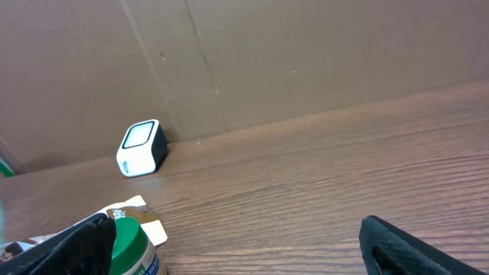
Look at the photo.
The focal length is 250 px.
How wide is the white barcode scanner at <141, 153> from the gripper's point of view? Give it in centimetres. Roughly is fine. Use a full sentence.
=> The white barcode scanner at <141, 153> is approximately 12 cm in width.
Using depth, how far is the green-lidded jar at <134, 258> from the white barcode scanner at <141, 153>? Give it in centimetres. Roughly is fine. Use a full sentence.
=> The real-world distance between the green-lidded jar at <134, 258> and the white barcode scanner at <141, 153> is approximately 33 cm.
